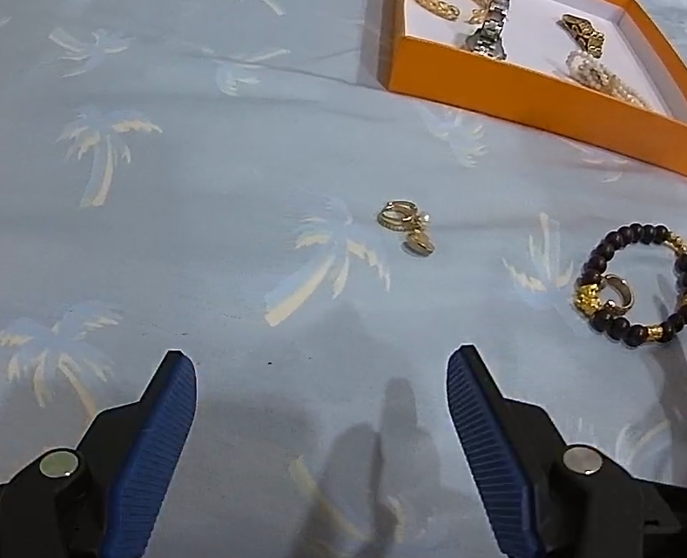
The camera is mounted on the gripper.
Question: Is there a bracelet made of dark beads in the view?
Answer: Yes, a bracelet of dark beads is visible.

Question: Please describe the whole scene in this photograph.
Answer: Several pieces of jewellery rest on a pale blue cloth printed with palm trees, including small gold-coloured items and a dark beaded bracelet. An orange-sided box with a white interior, holding a metal watch and other jewellery, stands at the upper right. Two dark gripper jaws with ridged blue inner faces reach in from the bottom of the view.

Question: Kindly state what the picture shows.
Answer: The picture shows an open gripper above a patterned cloth, with jewellery lying on the cloth and in an open box.

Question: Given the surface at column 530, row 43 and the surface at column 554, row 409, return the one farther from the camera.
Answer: the surface at column 530, row 43

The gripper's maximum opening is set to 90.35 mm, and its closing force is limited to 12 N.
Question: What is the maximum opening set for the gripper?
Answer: 90.35 mm

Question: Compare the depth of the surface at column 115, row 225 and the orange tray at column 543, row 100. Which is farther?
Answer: the orange tray at column 543, row 100

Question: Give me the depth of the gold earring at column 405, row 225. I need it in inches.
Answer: 7.6 inches

